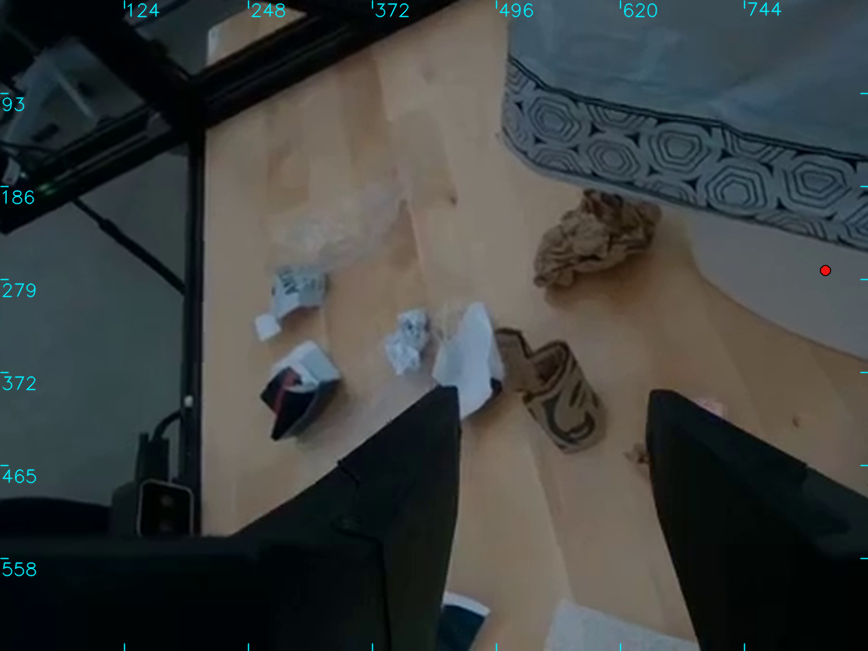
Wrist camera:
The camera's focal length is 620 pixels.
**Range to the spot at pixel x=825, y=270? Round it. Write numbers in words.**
thirty-three centimetres

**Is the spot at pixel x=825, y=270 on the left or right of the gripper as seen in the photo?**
right

